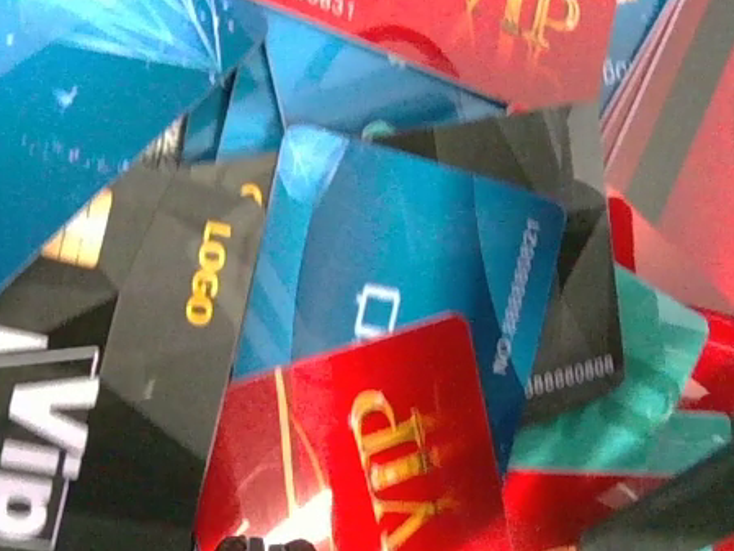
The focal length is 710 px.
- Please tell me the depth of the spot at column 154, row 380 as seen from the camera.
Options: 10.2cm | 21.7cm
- 10.2cm
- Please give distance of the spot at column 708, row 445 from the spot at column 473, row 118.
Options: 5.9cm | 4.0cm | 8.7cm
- 8.7cm
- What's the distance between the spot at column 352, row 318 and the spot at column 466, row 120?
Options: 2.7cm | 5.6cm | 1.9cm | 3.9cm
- 3.9cm
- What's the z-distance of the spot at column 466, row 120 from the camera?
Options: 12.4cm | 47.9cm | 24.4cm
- 12.4cm
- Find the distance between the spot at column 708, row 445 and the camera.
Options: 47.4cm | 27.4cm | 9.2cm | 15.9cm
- 15.9cm
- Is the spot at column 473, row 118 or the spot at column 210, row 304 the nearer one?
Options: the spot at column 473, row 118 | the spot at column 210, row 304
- the spot at column 210, row 304
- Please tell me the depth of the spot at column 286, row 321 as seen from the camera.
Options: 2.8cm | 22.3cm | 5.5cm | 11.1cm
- 11.1cm
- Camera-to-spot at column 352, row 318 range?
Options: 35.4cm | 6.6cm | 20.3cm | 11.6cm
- 11.6cm
